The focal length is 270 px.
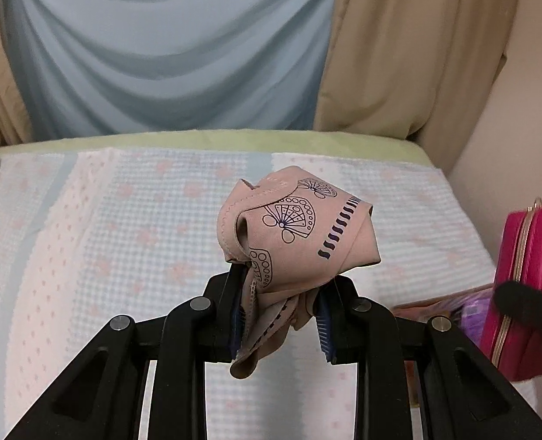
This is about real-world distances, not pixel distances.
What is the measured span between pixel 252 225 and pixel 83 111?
3.446 feet

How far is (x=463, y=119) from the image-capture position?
0.672 m

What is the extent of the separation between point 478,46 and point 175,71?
0.975 metres

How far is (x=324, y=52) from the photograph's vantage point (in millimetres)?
746

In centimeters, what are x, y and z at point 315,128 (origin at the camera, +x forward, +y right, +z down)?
(83.2, 14.5, -29.9)

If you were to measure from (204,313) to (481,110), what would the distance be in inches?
38.25

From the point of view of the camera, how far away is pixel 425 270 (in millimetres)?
529

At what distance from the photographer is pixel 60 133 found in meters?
0.807

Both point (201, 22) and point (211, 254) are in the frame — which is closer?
point (211, 254)

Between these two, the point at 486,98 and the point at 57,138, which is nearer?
the point at 486,98

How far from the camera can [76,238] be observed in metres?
0.513

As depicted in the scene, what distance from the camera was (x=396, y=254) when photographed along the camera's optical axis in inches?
21.89

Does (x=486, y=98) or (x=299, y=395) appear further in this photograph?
(x=486, y=98)

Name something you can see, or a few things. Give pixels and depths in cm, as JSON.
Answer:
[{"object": "bed", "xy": [84, 233], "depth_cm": 52.4}]

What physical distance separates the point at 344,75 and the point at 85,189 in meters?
0.781

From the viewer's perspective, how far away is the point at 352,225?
0.094 metres

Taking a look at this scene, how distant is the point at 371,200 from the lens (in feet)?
2.122

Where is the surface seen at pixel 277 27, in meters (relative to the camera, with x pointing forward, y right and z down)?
(0.666, 0.016, -0.589)
